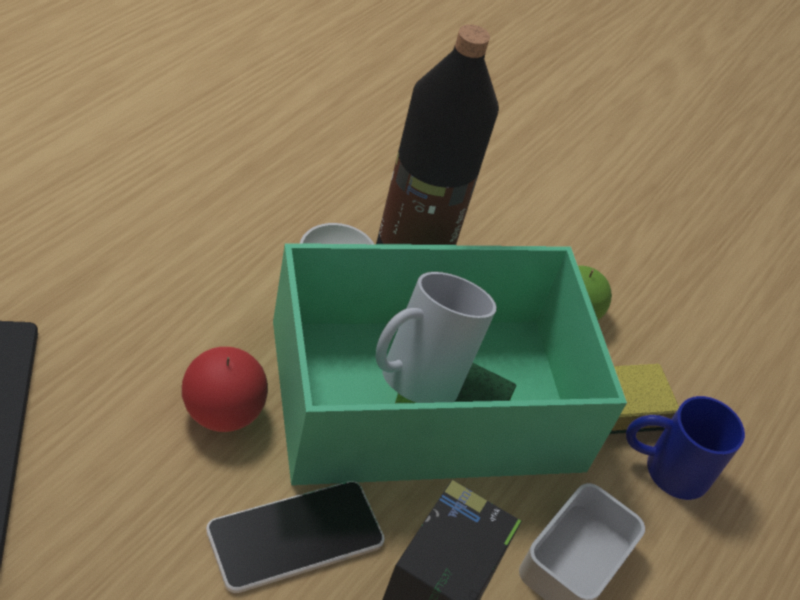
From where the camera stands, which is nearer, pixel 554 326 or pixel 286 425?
pixel 286 425

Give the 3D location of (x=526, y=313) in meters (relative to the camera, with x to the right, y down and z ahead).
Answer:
(0.140, 0.015, 1.192)

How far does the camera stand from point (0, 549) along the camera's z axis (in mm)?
910

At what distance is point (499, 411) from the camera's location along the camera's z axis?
3.203 ft

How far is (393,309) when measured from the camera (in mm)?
1150

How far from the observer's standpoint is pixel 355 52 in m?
1.48

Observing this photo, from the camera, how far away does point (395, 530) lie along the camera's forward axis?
100.5 centimetres

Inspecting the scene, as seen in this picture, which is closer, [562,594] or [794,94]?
[562,594]

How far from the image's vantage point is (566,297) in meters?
1.12

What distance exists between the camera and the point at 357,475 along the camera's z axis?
102.1cm

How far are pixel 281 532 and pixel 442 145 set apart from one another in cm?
39.9

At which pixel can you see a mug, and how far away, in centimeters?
(682, 455), 104.8 centimeters

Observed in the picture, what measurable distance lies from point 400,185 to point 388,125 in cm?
29.0

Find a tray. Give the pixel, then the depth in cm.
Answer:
(581,546), 102.7 cm

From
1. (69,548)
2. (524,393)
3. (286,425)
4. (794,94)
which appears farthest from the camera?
(794,94)

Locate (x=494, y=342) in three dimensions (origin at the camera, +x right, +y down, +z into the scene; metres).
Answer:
(0.103, 0.046, 1.177)

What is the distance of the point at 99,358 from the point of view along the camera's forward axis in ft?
3.51

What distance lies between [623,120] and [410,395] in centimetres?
65.7

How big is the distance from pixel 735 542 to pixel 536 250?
351mm
